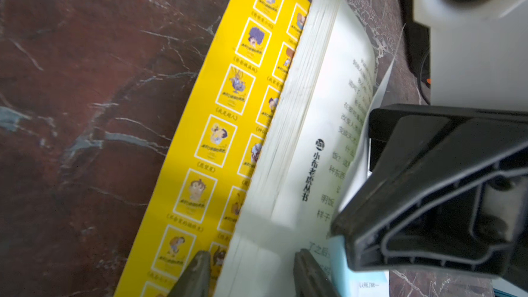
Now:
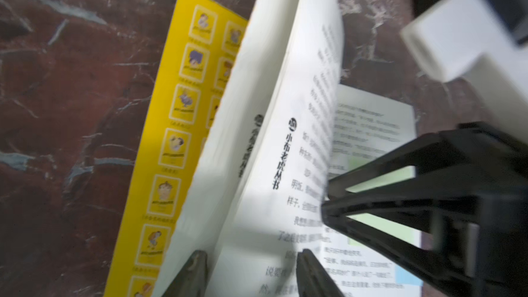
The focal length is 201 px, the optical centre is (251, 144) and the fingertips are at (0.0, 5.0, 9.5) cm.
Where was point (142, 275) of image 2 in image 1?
[156, 283]
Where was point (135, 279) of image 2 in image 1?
[148, 286]
